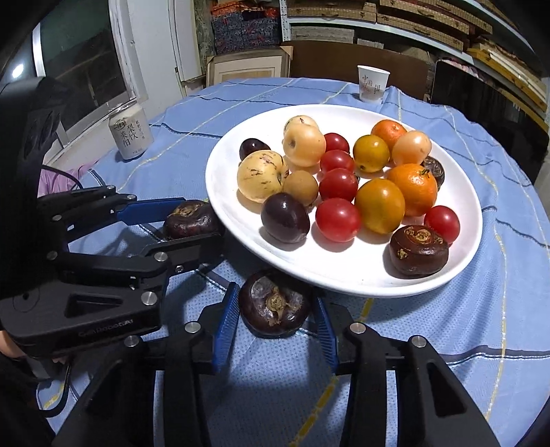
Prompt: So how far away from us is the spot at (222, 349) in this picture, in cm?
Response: 7.3 centimeters

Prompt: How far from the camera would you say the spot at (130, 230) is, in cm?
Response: 17.6 centimeters

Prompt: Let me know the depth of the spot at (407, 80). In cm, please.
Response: 78.7 centimeters

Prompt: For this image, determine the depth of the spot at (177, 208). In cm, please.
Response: 14.4 centimeters

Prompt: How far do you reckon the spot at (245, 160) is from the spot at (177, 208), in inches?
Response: 2.4 inches

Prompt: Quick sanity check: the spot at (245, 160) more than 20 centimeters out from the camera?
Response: No

